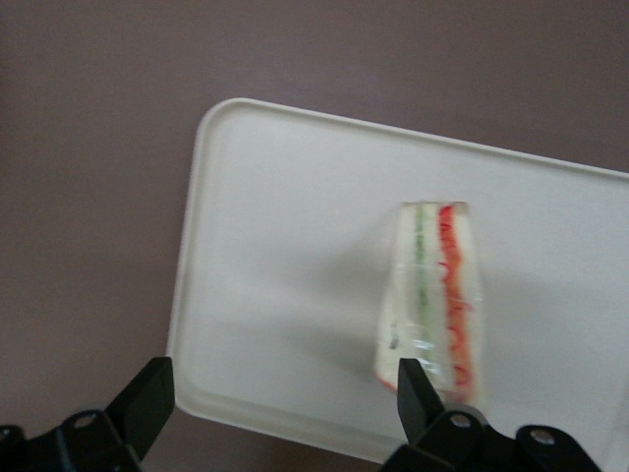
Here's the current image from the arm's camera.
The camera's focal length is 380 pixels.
The distance of the surface at 424,307 from the surface at 538,355 is about thirteen centimetres.
The depth at the surface at 93,430 is ten centimetres.
The surface at 538,355 has a depth from the camera of thirty centimetres.
Out of the surface at 422,359 and the surface at 612,165, the one further from the camera is the surface at 612,165.
The range from the camera to the surface at 611,308 is twenty-nine centimetres.
Looking at the surface at 424,307 and the surface at 293,442, the one further back is the surface at 293,442.
distance from the surface at 612,165 to the surface at 293,442 is roughly thirty-three centimetres
